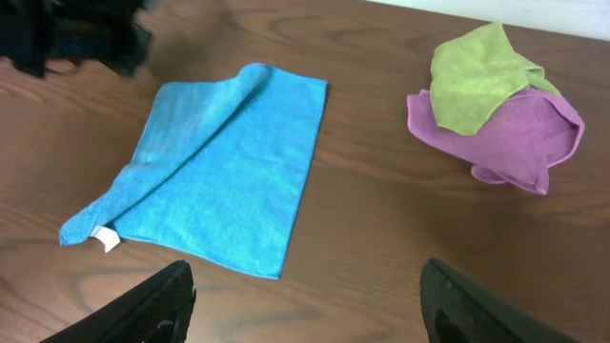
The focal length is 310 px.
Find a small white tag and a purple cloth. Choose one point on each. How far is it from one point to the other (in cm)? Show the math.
Small white tag: at (107, 234), depth ≈ 38.1 cm
Purple cloth: at (526, 141), depth ≈ 37.5 cm
Offset in the image plane ≈ 53.0 cm
Depth offset = 38.1 - 37.5 = 0.6 cm
Straight-line distance = √(offset in the image plane² + depth offset²) = √(53.0² + 0.6²) = 53.0 cm
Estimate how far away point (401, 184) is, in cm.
41.1
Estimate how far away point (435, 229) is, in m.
0.386
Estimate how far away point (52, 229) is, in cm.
39.0
